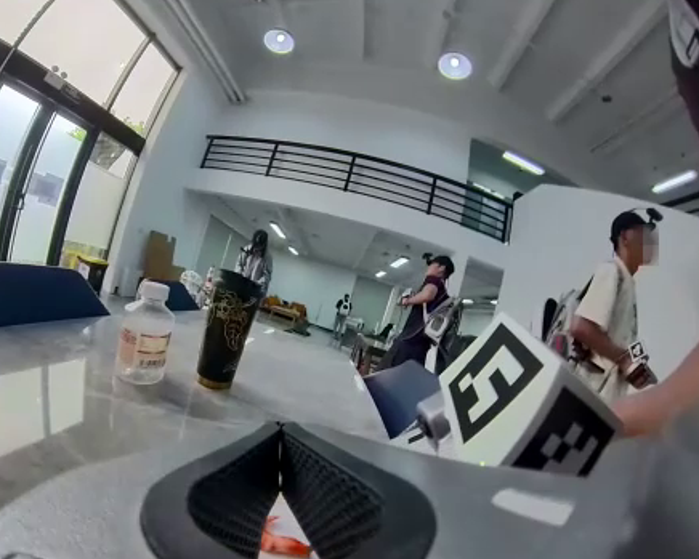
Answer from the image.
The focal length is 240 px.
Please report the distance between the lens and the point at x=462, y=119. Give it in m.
4.54 m

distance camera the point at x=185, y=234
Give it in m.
4.38 m

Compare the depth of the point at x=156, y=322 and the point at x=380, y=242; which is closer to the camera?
the point at x=156, y=322

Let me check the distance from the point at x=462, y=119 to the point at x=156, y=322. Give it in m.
6.00 m

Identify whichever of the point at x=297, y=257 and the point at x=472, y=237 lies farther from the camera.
the point at x=297, y=257

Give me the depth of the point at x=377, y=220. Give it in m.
4.19 m

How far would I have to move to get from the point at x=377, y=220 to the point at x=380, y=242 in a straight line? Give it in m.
1.18 m

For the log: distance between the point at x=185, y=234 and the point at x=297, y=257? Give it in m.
3.95 m

